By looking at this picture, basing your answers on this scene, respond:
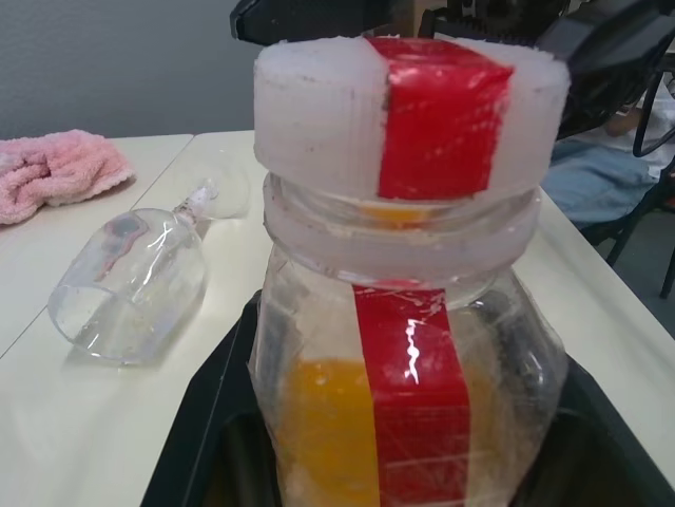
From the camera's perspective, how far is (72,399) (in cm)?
22.8

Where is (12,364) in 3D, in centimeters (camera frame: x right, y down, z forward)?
(-20.1, 6.8, 25.2)

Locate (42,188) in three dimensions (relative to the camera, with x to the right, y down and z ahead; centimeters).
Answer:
(-29.7, -6.6, 41.2)

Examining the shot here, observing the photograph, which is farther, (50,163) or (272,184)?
(50,163)

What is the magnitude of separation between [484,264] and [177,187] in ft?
1.473

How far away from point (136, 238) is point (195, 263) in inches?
1.85

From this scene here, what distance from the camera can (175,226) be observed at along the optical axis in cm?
27.5

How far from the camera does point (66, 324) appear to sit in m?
0.238

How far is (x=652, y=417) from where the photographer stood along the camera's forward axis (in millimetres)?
206

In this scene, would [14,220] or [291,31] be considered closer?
[291,31]

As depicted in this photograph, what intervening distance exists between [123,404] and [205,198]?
0.178 meters

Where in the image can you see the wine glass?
[138, 279]

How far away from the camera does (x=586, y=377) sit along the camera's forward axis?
0.066 metres

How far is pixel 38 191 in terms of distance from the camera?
0.411 metres

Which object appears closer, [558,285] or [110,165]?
[558,285]

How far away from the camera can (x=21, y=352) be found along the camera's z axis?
0.854 ft

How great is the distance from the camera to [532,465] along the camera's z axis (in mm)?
63

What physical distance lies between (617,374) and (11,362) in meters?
0.358
